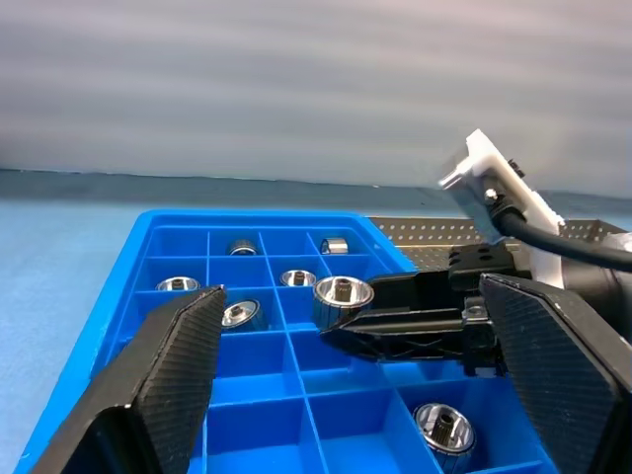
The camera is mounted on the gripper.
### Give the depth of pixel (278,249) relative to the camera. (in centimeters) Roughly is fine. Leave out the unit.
41

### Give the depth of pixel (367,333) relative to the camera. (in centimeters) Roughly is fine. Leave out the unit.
21

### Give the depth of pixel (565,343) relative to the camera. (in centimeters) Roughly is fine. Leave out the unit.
7

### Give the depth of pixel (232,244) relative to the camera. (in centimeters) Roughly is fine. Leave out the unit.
38

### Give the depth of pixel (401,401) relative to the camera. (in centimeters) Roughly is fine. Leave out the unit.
21

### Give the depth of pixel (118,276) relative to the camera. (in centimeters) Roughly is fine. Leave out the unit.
26

